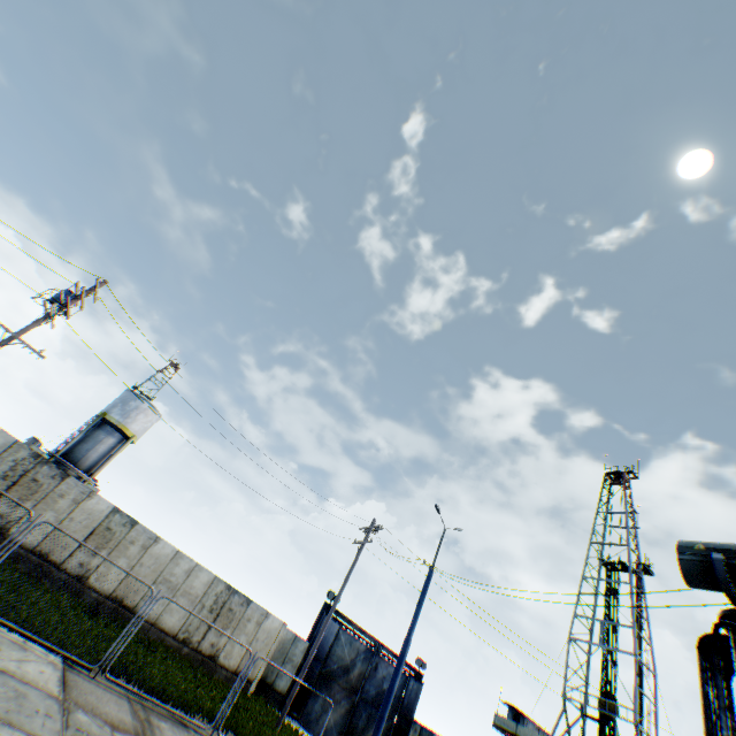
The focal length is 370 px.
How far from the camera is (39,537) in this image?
51.0ft

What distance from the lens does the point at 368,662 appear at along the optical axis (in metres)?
26.5

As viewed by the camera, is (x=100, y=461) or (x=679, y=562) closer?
(x=679, y=562)

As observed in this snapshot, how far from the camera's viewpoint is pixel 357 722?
979 inches

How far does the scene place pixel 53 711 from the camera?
6.82m

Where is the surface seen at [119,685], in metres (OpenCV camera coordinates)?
(-7.21, 9.21, 10.66)

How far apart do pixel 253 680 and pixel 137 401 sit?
83.1ft

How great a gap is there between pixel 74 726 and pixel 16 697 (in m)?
1.14

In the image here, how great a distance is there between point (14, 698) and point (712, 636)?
12.1 m

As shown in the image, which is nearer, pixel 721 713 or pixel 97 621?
pixel 721 713

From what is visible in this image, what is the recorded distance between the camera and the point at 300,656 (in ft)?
77.8

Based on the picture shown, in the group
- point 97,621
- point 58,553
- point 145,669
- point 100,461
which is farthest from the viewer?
point 100,461

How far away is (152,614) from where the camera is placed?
1712 centimetres

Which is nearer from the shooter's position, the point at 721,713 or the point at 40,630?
the point at 721,713

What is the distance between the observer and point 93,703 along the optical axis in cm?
812

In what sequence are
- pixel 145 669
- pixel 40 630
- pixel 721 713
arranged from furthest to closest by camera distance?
pixel 145 669 → pixel 40 630 → pixel 721 713

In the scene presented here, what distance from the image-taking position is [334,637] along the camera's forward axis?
2534 cm

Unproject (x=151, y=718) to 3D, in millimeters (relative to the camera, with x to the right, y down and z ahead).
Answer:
(-5472, 8839, 9289)

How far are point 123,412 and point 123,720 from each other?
30.4m

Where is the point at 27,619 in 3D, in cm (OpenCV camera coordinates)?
(-870, 641, 939)

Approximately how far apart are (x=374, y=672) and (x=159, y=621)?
1717 cm

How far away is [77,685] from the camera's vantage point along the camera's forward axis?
8422 millimetres

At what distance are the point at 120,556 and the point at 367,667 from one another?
19554mm
